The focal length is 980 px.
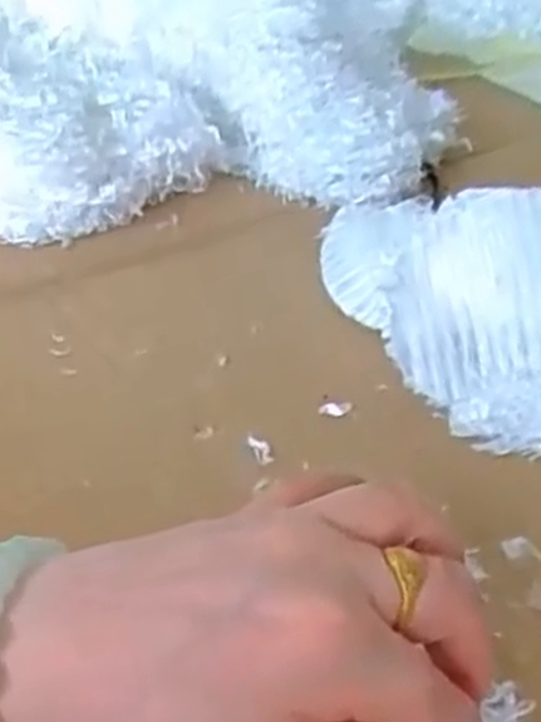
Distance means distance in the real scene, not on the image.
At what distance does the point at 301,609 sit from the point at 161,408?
18.4 centimetres

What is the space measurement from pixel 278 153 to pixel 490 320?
190 mm

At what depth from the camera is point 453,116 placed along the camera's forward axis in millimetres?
606

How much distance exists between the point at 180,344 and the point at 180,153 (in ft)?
0.44

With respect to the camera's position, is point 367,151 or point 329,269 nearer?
point 329,269

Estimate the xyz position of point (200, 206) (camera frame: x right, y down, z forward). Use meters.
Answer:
(-0.040, -0.085, 0.538)

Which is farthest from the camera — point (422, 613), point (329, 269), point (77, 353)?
point (329, 269)

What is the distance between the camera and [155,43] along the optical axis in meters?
0.63

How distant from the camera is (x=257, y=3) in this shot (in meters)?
0.58

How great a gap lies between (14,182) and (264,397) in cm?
18.3

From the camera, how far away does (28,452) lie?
378mm

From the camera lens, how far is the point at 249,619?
0.722ft

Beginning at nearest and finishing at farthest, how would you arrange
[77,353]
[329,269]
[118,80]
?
1. [77,353]
2. [329,269]
3. [118,80]

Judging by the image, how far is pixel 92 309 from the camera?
0.44 meters

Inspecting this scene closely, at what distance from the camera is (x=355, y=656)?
8.64 inches

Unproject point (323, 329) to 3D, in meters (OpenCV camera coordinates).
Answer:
(0.023, -0.014, 0.445)

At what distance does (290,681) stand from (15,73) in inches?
15.13

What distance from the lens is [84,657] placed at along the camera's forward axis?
21.4 cm

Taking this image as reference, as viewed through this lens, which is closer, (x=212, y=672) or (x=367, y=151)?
(x=212, y=672)

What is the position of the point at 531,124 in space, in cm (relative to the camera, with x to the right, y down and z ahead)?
(17.0, -15.6, 67.4)

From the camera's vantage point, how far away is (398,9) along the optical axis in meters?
0.61

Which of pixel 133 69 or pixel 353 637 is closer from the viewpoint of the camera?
pixel 353 637

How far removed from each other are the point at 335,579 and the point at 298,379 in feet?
0.61
